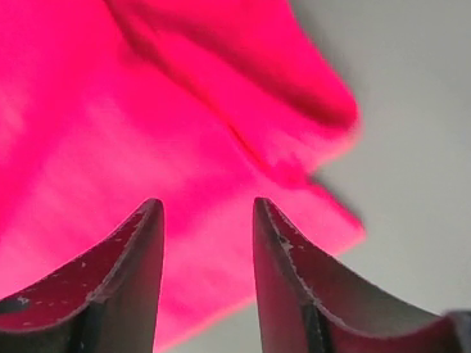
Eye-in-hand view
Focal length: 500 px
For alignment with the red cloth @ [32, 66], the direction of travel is left.
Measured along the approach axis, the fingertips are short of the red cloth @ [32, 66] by 0.067 meters.
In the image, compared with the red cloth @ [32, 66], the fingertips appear lower.
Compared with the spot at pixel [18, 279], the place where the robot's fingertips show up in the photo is higher.
